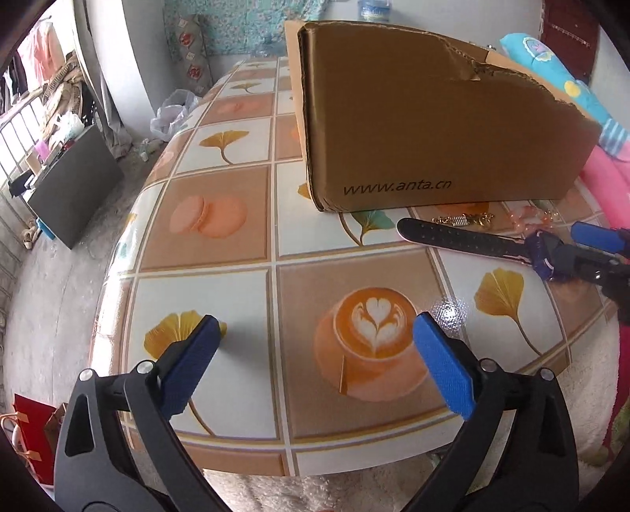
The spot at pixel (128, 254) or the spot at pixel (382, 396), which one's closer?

spot at pixel (382, 396)

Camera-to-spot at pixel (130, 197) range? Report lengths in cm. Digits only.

92.3

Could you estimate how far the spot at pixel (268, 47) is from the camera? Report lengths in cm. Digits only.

126.5

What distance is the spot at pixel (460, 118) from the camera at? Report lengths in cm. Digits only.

9.8

